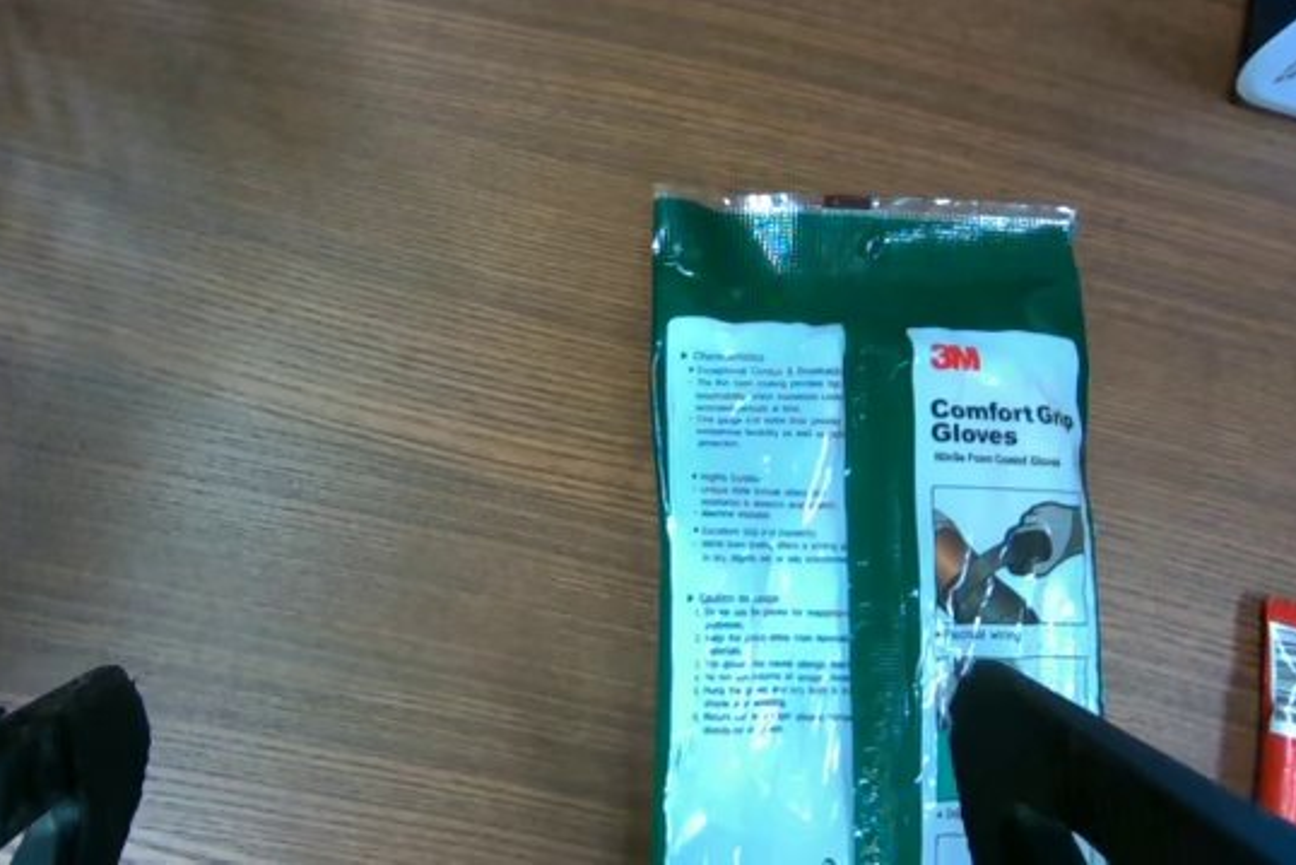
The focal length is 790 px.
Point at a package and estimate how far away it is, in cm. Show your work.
Pixel: (870, 348)
Endpoints: (663, 527), (1090, 527)
Size in the image = 1090 - 663 = 427 px
True size ≈ 12.7 cm
Distance = focal length · true size / size in the image = 790 · 12.7 / 427 = 23.5 cm
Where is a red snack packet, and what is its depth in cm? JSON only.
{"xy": [1282, 687], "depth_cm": 23.3}
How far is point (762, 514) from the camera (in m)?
0.22
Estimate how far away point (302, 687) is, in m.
0.22
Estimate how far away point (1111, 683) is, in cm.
23.5
